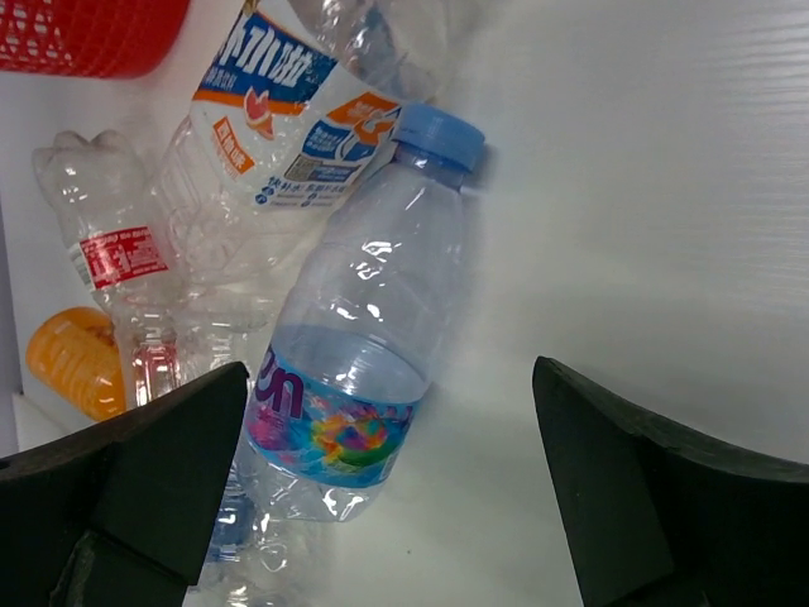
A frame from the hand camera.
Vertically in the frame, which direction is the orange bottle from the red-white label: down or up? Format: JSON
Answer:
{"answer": "down"}
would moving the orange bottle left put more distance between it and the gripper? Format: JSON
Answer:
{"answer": true}
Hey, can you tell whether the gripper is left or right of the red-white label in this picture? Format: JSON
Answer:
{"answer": "right"}
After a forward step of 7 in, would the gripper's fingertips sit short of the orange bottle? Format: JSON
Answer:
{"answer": false}
